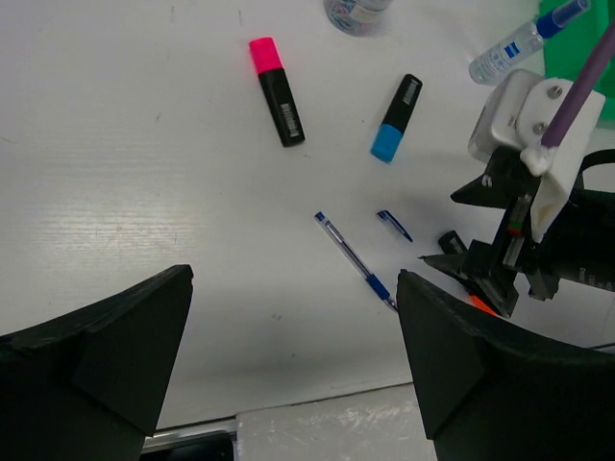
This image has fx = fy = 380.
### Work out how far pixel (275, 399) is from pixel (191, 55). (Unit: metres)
I get 0.33m.

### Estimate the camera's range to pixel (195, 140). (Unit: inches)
That's 14in.

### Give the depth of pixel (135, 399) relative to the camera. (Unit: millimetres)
That's 102mm.

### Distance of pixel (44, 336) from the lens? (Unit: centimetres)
8cm.

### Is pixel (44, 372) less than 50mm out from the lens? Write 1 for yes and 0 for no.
0

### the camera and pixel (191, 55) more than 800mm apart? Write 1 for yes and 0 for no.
0

